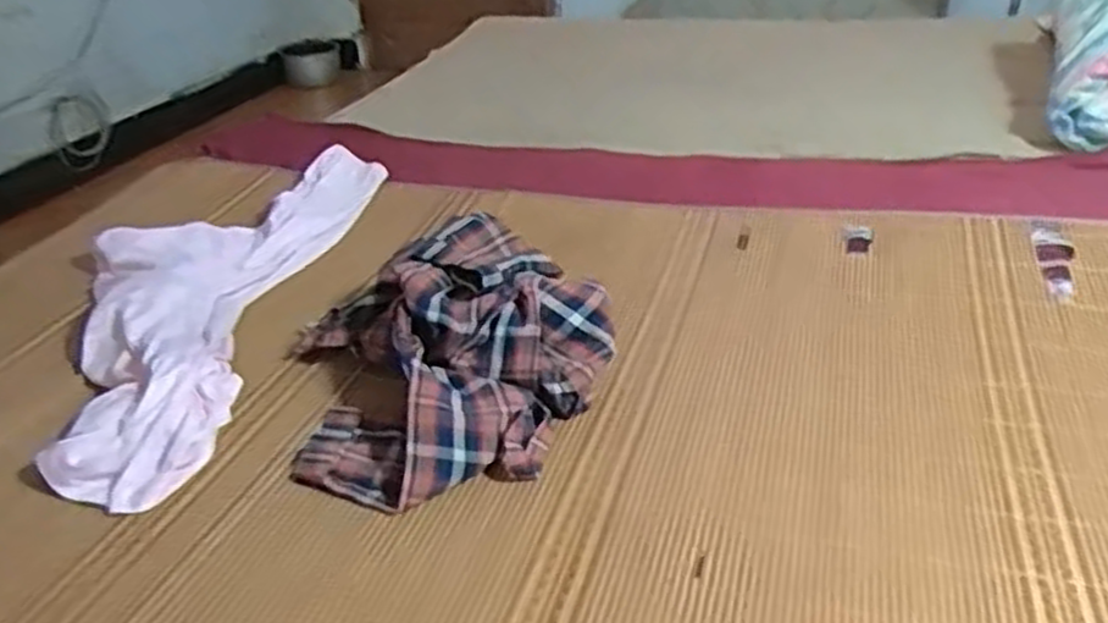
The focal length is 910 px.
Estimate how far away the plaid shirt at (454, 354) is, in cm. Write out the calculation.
Edges: (293, 354), (614, 354)
Actual span ≈ 31.8 cm
Span in pixels = 614 − 293 = 321 px
Depth = focal length × actual span ÷ span in pixels = 910 × 31.8 ÷ 321 = 90.1 cm
